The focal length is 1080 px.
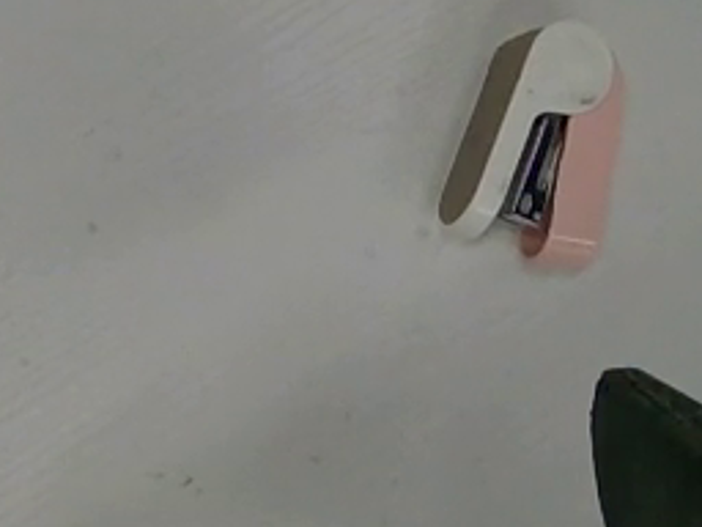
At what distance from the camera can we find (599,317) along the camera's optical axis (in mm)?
324

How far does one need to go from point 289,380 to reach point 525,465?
0.250ft

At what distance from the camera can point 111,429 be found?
11.19 inches

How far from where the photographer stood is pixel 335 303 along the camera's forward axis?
301mm

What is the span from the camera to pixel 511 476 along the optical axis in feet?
1.040

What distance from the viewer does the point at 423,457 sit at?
309mm

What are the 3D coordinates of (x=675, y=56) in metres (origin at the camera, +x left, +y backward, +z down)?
(-0.099, -0.330, -0.063)

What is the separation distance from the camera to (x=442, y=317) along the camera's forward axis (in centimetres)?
31.0

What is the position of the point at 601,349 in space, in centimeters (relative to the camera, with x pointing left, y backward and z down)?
(-7.5, -32.5, 2.6)

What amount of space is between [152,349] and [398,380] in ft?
0.232

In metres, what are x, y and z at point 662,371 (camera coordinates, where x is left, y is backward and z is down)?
(-0.094, -0.331, 0.033)

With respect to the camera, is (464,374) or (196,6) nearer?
(196,6)

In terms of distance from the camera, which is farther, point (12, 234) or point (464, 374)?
point (464, 374)

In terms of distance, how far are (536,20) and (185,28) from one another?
0.103 metres

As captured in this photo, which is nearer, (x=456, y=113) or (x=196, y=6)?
(x=196, y=6)

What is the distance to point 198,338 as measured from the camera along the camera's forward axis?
0.953ft

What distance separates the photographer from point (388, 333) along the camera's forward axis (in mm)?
306

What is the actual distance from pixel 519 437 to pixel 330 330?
6.6 cm

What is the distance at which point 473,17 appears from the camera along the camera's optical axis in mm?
312

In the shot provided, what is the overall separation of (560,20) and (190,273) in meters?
0.121

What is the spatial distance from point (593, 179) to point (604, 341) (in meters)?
0.054
